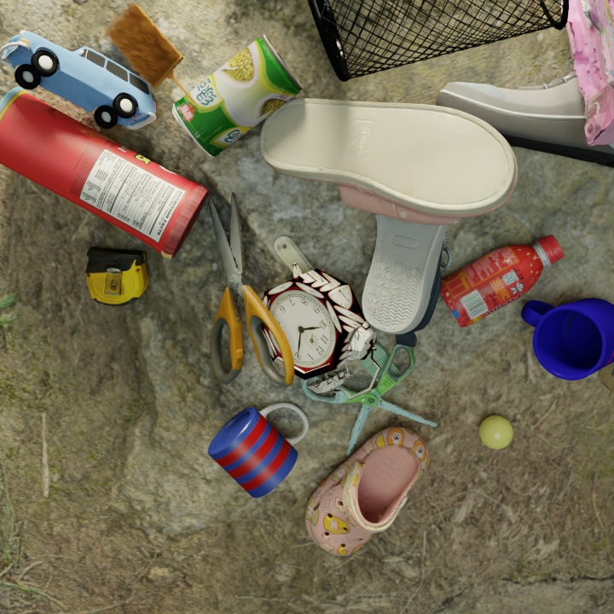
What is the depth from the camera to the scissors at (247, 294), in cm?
85.3
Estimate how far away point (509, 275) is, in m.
0.83
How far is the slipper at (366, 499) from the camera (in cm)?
93.0
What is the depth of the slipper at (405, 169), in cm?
78.6
